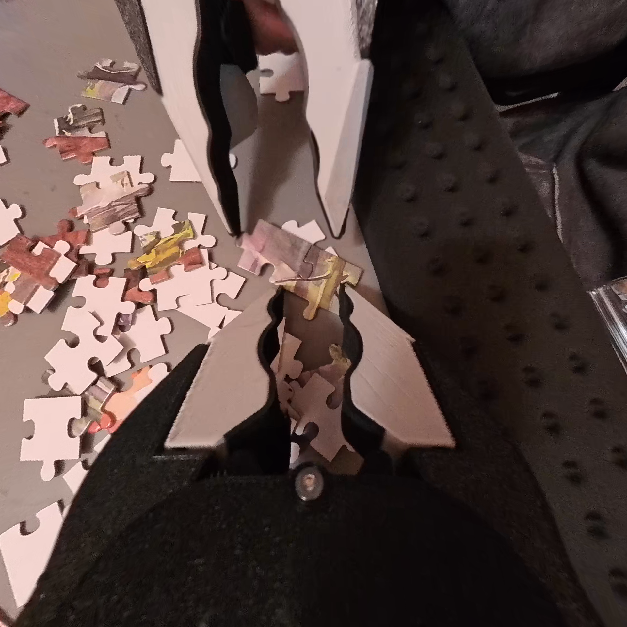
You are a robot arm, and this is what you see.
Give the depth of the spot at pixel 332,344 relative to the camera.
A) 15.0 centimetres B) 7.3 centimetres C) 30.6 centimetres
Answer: A) 15.0 centimetres
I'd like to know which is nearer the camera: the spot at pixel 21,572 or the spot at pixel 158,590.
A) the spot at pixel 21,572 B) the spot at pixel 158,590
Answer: B) the spot at pixel 158,590
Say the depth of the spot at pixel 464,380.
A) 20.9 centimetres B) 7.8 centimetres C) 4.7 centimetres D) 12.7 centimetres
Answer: D) 12.7 centimetres
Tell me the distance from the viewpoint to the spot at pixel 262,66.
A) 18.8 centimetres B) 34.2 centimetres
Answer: A) 18.8 centimetres
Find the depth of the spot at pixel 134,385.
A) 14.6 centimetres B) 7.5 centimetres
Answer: A) 14.6 centimetres
